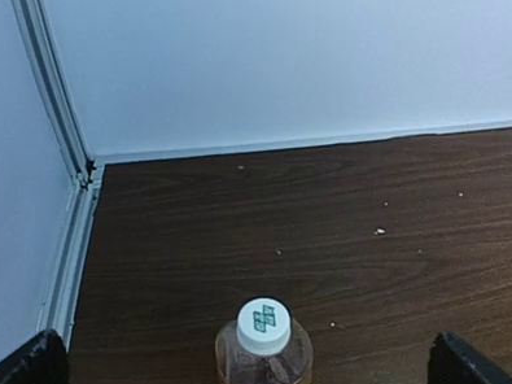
With a reach of 300 mm from the fingertips, would the gripper be unable to touch the bottle without moving the arm? Return a boolean. False
Toward the white cap at pixel (265, 321), how far does the bottle at pixel (262, 349) need to go in each camera direction: left/right, up/down, forward/back? Right by 2 mm / up by 15 mm / forward by 6 mm.
